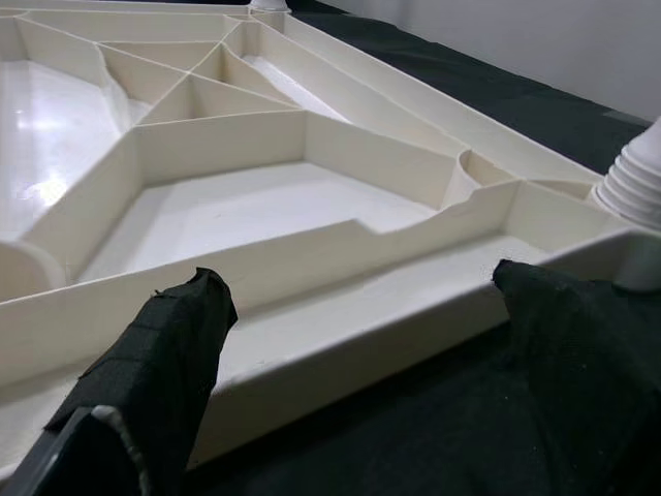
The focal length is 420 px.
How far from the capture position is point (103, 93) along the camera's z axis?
1.019 ft

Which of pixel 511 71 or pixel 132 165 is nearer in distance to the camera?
pixel 132 165

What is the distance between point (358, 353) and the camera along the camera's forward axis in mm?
130

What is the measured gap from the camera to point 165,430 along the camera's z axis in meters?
0.07

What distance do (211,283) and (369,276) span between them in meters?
0.11

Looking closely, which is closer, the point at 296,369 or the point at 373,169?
the point at 296,369

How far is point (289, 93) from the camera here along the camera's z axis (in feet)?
1.22

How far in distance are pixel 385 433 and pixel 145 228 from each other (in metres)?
0.14

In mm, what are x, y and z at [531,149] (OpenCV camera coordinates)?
(121, -60, 258)

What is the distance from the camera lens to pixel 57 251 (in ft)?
0.51

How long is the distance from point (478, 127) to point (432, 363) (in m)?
0.19

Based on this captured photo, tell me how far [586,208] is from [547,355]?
0.16 meters

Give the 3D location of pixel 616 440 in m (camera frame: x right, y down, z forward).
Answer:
(0.043, 0.029, 0.063)

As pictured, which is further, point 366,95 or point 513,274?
point 366,95

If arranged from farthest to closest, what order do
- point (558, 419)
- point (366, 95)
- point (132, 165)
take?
point (366, 95) → point (132, 165) → point (558, 419)

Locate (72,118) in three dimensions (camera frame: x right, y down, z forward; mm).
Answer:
(-171, -85, 276)

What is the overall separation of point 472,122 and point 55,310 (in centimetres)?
26.2

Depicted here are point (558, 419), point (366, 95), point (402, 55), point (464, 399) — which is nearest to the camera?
point (558, 419)

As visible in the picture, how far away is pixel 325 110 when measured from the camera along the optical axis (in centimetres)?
35.3

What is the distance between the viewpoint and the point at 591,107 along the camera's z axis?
479 mm

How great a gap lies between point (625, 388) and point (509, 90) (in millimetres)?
505

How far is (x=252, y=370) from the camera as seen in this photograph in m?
0.11

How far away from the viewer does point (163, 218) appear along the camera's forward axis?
8.38 inches
